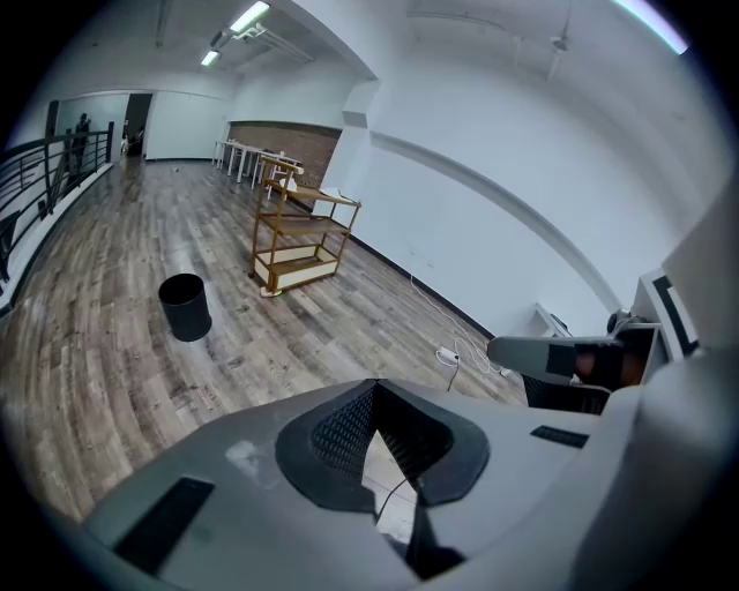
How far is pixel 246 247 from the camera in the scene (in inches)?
53.16

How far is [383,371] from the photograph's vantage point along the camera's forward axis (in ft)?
3.38

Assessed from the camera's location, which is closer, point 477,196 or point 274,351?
point 274,351

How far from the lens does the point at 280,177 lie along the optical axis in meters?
2.80

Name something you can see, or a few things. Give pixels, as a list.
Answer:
- cart [299, 237]

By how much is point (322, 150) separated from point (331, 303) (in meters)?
2.62

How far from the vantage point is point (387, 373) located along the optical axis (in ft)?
3.38

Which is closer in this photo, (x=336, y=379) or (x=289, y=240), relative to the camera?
(x=336, y=379)

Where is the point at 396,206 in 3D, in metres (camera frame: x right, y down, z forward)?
(0.289, -1.137, 2.055)

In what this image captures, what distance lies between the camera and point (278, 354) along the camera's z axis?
0.82 metres

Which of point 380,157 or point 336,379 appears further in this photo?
point 380,157

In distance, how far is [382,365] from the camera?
1063mm

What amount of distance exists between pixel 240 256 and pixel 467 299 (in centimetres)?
239.1

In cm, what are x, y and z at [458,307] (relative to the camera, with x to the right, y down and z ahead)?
(107.2, 14.4, 207.8)

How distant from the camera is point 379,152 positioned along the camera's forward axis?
1916 mm

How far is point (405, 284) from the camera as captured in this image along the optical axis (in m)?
2.12

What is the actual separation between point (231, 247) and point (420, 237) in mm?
1995

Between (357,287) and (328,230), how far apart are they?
2.028ft
